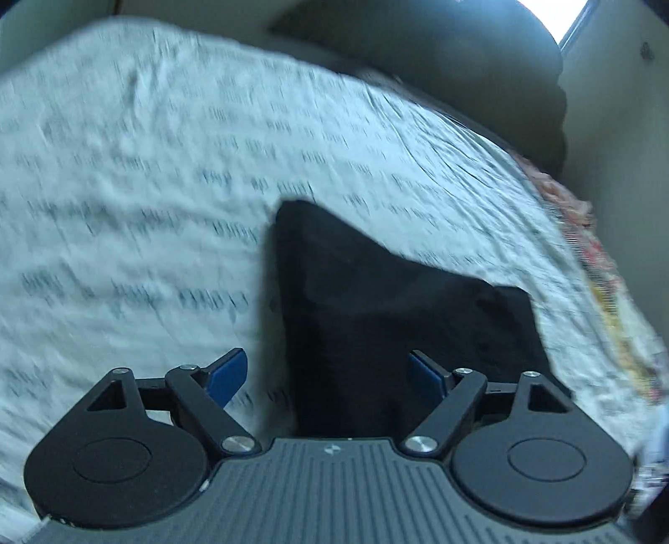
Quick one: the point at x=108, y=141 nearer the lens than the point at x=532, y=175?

Yes

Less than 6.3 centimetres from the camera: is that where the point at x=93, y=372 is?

No

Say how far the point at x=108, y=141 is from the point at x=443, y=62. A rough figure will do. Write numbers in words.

One hundred fifty-one centimetres

